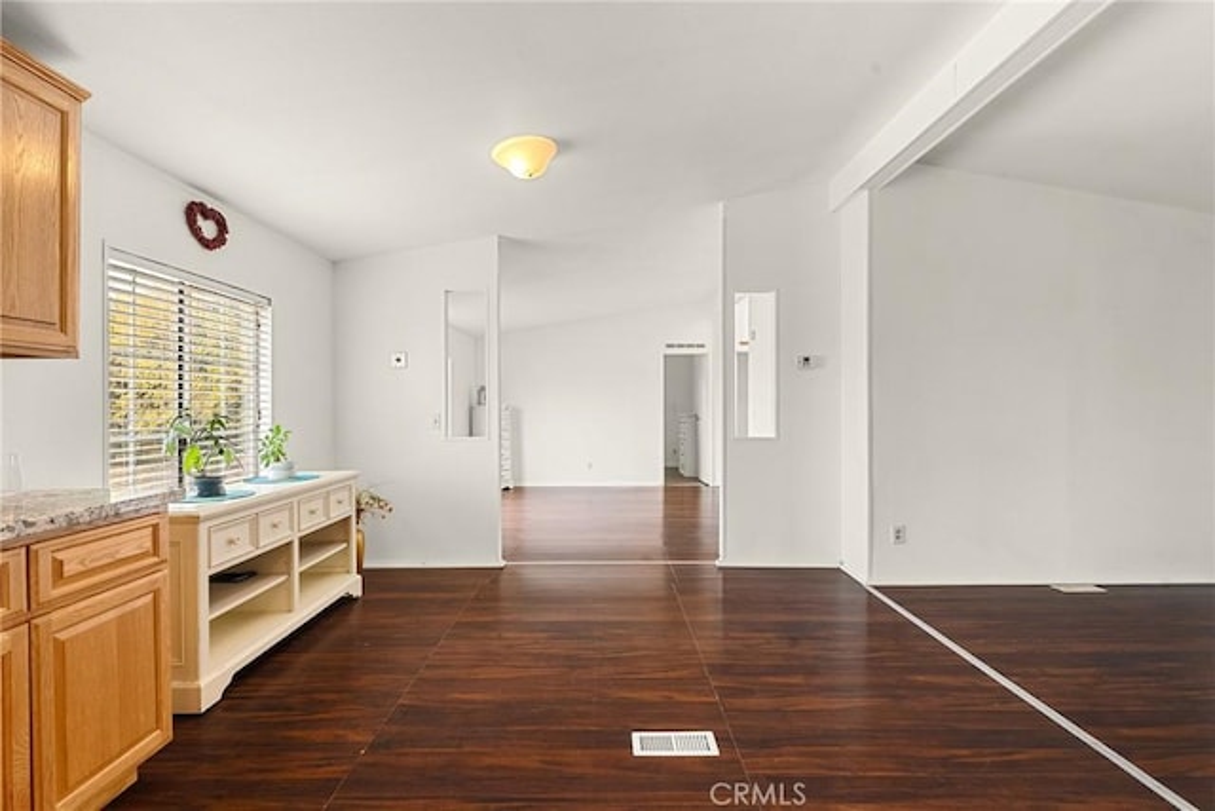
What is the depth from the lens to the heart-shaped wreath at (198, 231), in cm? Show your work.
Edges: (206, 202), (206, 250)
True size parallel to the image plane ~ 24.2 cm
Size in the image = 250 - 202 = 48 px
Focal length ~ 620 px
Distance from the camera = focal length * true size / size in the image = 620 * 24.2 / 48 = 312.6 cm
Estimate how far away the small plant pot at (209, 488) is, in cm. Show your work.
Edges: (187, 489), (226, 489)
True size parallel to the image plane ~ 17.1 cm
Size in the image = 226 - 187 = 39 px
Distance from the camera = focal length * true size / size in the image = 620 * 17.1 / 39 = 271.8 cm
